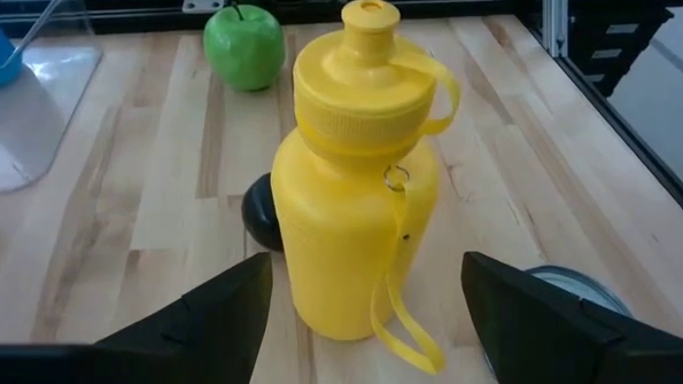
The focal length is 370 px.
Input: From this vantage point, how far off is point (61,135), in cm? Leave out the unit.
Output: 34.5
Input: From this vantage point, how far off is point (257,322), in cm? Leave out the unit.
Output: 9.0
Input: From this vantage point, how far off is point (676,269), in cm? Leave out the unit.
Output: 27.8
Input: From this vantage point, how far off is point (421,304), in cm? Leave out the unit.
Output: 25.5
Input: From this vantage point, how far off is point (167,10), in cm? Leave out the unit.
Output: 46.8
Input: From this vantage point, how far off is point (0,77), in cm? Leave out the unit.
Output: 38.1
